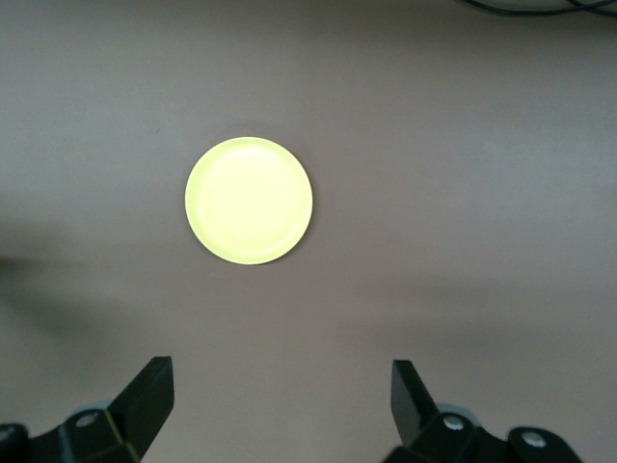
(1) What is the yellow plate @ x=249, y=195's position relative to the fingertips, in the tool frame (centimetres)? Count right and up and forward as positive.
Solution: -7.7, 7.0, 39.9
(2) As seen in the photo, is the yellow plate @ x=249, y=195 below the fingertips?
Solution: no
